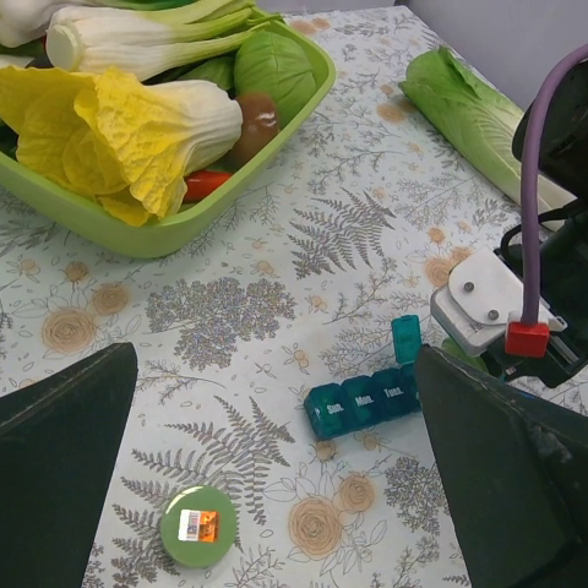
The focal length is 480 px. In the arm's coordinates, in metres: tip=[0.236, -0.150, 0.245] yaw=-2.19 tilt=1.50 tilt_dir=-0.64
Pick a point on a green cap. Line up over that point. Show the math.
Green cap: pixel (199, 523)
Where the gripper would land: (197, 504)
Offset right in the picture: about 0.002 m
Offset up in the picture: about -0.012 m
Picture right, in the arm's axes = (cos(yaw), sin(yaw)) = (cos(-2.19), sin(-2.19)) = (-0.580, -0.814)
Picture up, in the arm's axes = (-sin(yaw), cos(yaw)) = (0.814, -0.580)
Move = offset right * picture right + offset up * picture up = 0.002 * (-0.580, -0.814) + (-0.012) * (0.814, -0.580) = (-0.011, 0.005) m
Target = tip + move = (0.236, -0.150) + (-0.011, 0.005) = (0.225, -0.145) m
Distance to move = sqrt((-0.011)^2 + 0.005^2) = 0.012 m
Already lined up (within 0.02 m)? 0.012 < 0.02, so yes
